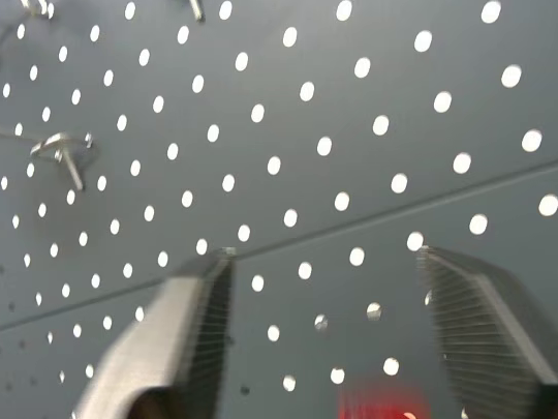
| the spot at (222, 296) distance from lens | 0.083 m |
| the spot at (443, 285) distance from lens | 0.089 m |
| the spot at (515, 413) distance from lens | 0.063 m |
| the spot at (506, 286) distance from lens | 0.073 m |
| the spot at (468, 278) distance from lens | 0.077 m |
